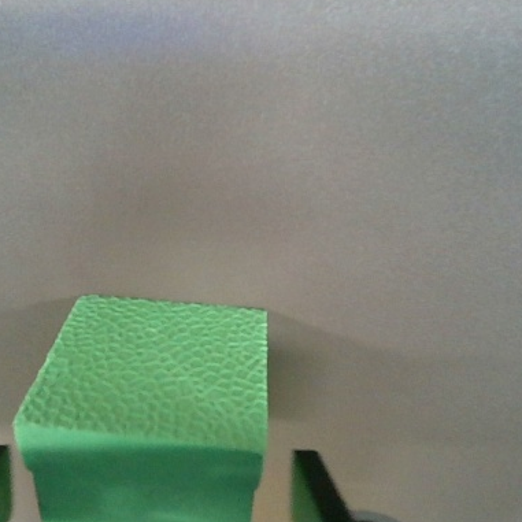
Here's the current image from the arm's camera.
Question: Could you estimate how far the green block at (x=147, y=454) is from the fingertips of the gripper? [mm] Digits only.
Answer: 44

